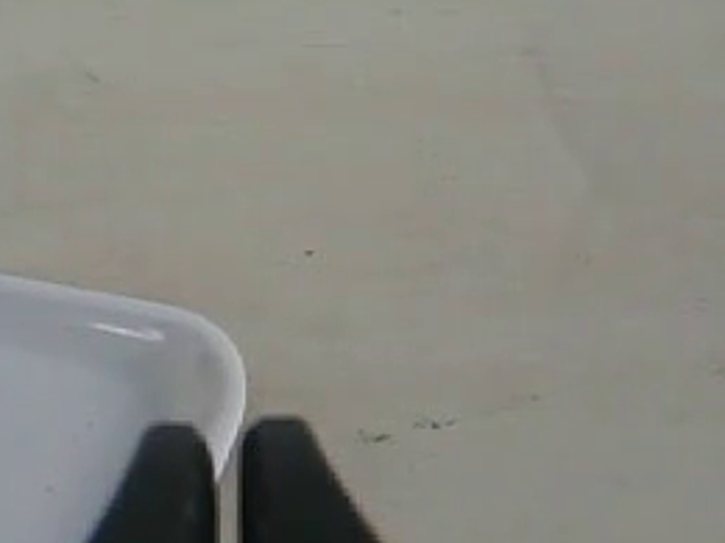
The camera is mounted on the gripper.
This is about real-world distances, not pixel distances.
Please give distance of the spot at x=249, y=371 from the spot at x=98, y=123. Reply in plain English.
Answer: approx 13.2 cm
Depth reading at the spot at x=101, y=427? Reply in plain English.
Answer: The depth is 35.8 cm.
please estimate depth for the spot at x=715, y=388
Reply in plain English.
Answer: About 37.2 cm from the camera.
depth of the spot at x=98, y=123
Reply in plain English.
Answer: It's roughly 46.3 cm from the lens.
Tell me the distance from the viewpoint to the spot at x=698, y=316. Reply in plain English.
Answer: Close to 39.3 cm.
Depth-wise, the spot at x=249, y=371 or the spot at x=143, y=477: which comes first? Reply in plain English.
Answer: The spot at x=143, y=477 is the nearer one.
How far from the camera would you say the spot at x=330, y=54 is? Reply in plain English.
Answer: About 49.8 cm.
